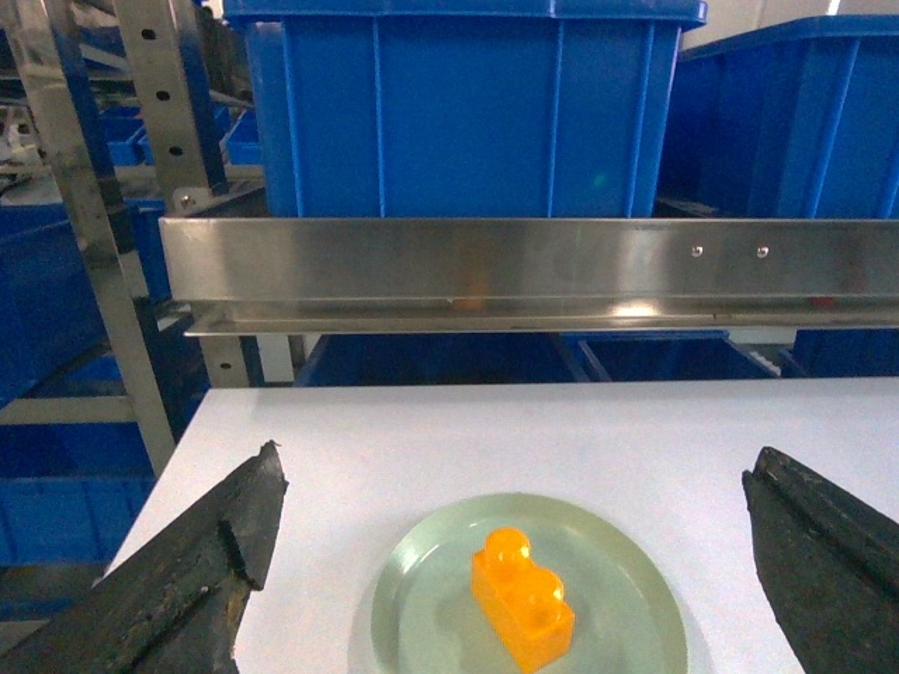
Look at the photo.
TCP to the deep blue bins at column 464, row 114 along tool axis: 38.2 cm.
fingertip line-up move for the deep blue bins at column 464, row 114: 0.0 cm left and 0.7 cm up.
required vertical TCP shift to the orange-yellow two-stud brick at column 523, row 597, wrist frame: 19.9 cm down.
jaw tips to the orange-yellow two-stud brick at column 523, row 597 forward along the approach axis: 11.7 cm.
